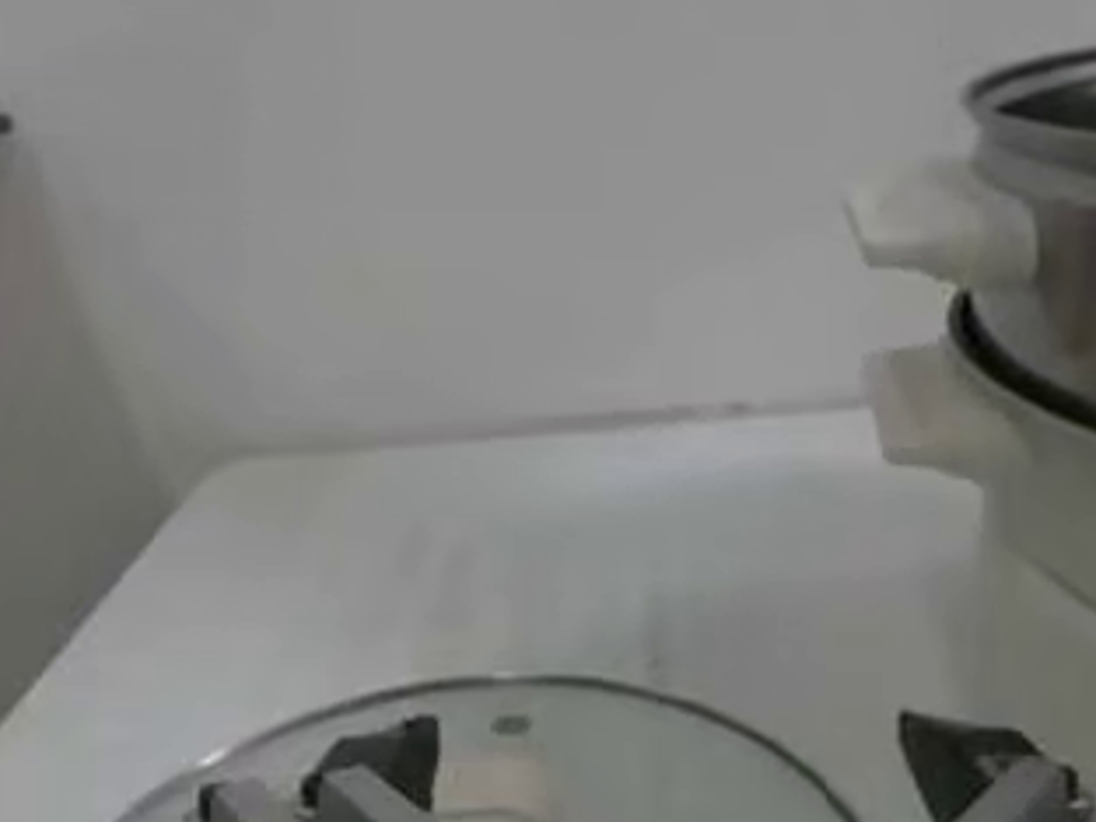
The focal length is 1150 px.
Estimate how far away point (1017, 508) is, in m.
0.337
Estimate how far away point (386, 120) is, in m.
0.650
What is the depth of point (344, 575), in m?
0.574
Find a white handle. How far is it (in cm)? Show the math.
Pixel: (947, 229)
Edge pixels: (852, 225), (1031, 225)
Span in pixels = 1031 - 852 = 179 px
Actual span ~ 4.9 cm
Depth = focal length * actual span / span in pixels = 1150 * 4.9 / 179 = 31.5 cm
